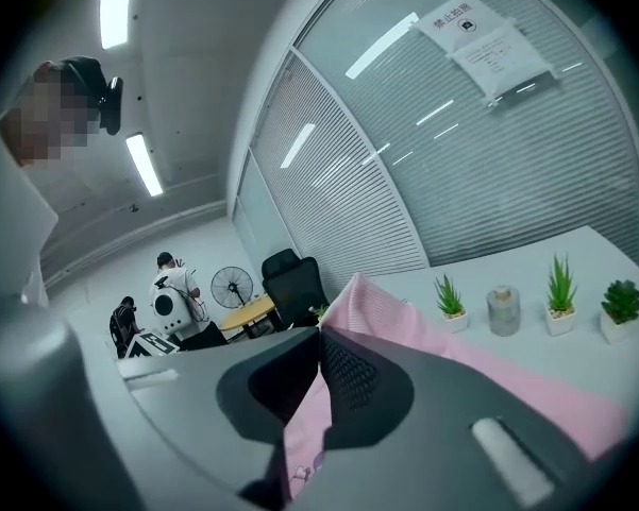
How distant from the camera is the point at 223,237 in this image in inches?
127.64

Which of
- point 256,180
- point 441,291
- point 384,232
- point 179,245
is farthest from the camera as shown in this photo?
point 179,245

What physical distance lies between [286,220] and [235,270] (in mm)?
2074

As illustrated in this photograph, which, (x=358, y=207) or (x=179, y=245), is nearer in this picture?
(x=358, y=207)

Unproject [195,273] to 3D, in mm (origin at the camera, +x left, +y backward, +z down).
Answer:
(2551, -2835, 387)

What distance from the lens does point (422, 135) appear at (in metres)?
0.485

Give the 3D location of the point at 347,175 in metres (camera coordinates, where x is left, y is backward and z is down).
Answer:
(-0.154, -0.837, -0.448)

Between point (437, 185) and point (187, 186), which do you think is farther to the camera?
point (187, 186)

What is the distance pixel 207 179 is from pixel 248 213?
1313 millimetres

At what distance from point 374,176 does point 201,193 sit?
3.464 metres

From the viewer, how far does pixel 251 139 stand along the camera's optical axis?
4.580 feet

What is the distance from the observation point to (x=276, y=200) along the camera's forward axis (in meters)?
1.505

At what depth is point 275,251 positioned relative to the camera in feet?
6.618

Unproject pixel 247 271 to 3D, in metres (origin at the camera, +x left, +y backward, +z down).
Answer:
(1.553, -3.293, 0.348)

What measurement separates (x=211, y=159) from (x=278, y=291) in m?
2.695

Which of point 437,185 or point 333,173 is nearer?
point 437,185

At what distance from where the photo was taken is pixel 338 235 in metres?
1.083

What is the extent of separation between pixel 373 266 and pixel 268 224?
1.390m

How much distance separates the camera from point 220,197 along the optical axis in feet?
9.947

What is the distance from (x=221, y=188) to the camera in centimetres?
280.7

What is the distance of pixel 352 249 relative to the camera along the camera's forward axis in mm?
1036

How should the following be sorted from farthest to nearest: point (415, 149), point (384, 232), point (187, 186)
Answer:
point (187, 186) > point (384, 232) > point (415, 149)

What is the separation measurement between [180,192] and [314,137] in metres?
3.041
